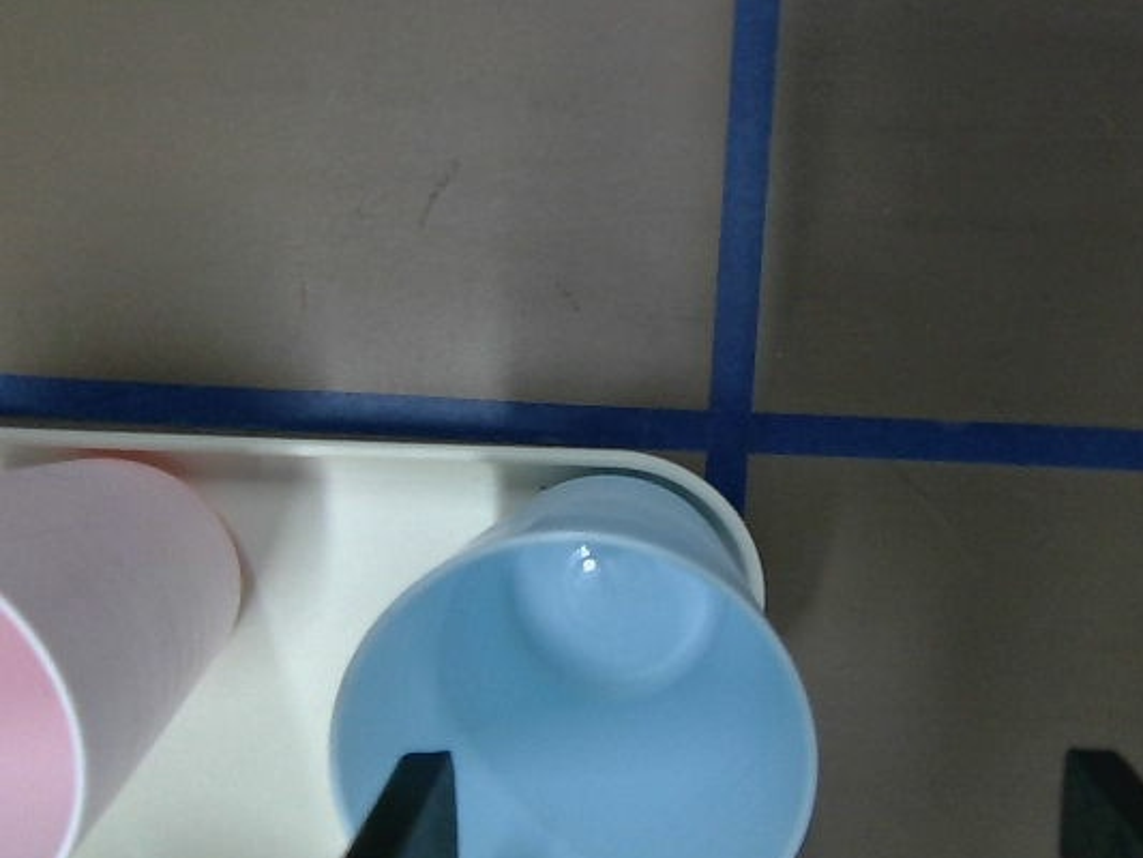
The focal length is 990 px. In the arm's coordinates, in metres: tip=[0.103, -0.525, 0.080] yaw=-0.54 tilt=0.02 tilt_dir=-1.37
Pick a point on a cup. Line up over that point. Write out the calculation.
Cup: at (580, 751)
Going straight down, the gripper lands at: (766, 757)
Gap right in the picture ~ -0.037 m
Gap up in the picture ~ -0.023 m
Picture right, in the arm's axes = (cos(yaw), sin(yaw)) = (cos(-0.54), sin(-0.54)) = (0.858, -0.514)
Picture up, in the arm's axes = (-sin(yaw), cos(yaw)) = (0.514, 0.858)
Move = gap right * picture right + gap up * picture up = -0.037 * (0.858, -0.514) + (-0.023) * (0.514, 0.858) = (-0.044, -0.001) m
Target = tip + move = (0.103, -0.525) + (-0.044, -0.001) = (0.059, -0.526) m
Distance to move = sqrt((-0.044)**2 + (-0.001)**2) = 0.044 m
Already lined up (within 0.02 m)? 0.044 >= 0.02, so no
